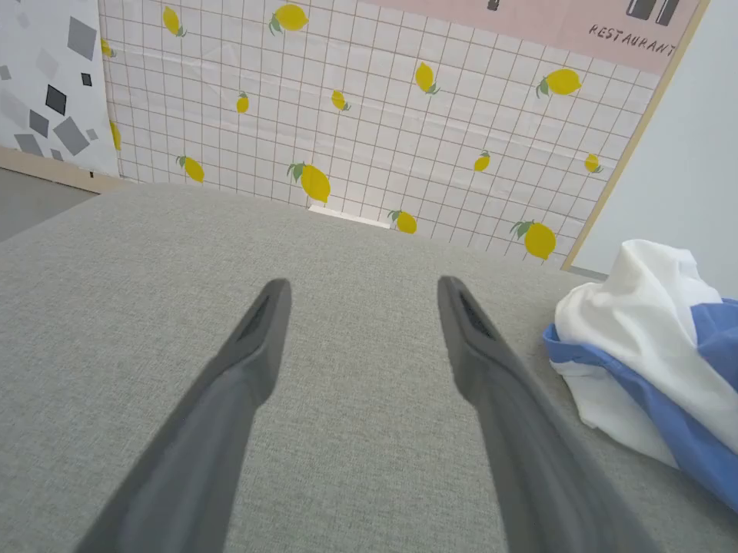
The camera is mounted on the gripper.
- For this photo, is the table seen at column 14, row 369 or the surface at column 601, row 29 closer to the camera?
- the table seen at column 14, row 369
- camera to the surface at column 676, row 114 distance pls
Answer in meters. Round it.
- 0.91 meters
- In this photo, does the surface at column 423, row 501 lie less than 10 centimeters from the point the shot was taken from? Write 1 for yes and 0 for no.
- 0
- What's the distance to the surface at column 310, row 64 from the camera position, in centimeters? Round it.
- 81 centimeters
